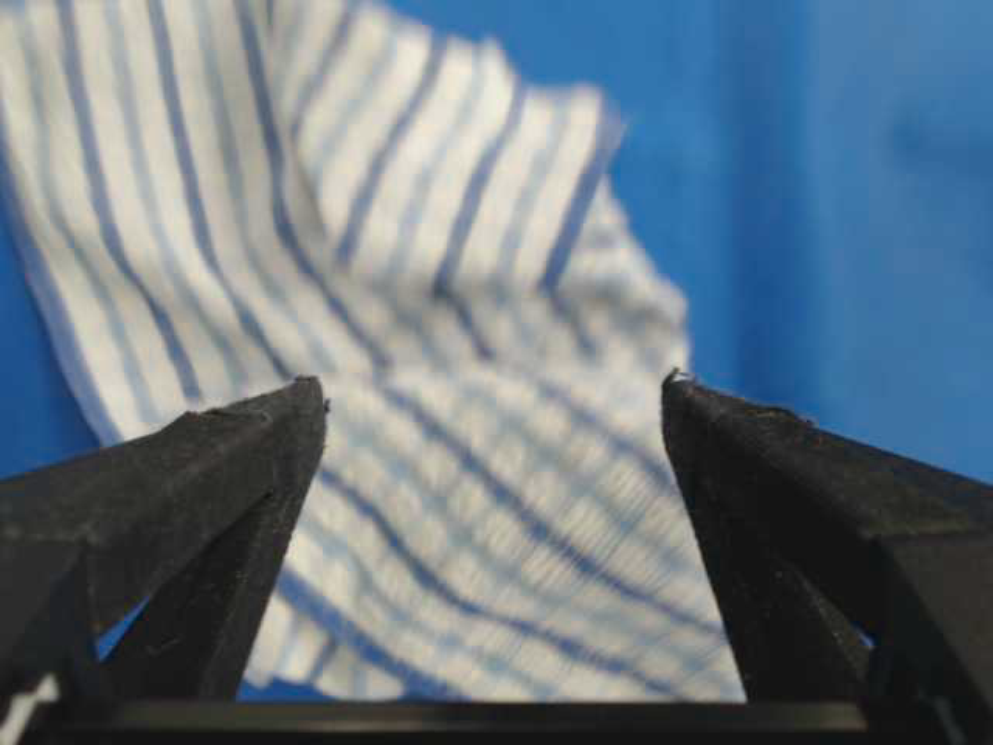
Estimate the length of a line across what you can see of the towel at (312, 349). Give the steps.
Physical size: about 18.3 cm
Edges: (56, 349), (688, 349)
Size in pixels = 688 - 56 = 632 px
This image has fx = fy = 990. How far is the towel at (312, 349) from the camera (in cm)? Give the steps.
Distance = focal length * physical size / size in pixels = 990 * 18.3 / 632 = 28.7 cm
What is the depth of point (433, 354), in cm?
29.0
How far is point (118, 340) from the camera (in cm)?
28.1
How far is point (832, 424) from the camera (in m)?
0.291
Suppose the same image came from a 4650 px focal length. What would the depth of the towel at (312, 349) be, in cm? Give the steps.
Distance = focal length * physical size / size in pixels = 4650 * 18.3 / 632 = 134.6 cm
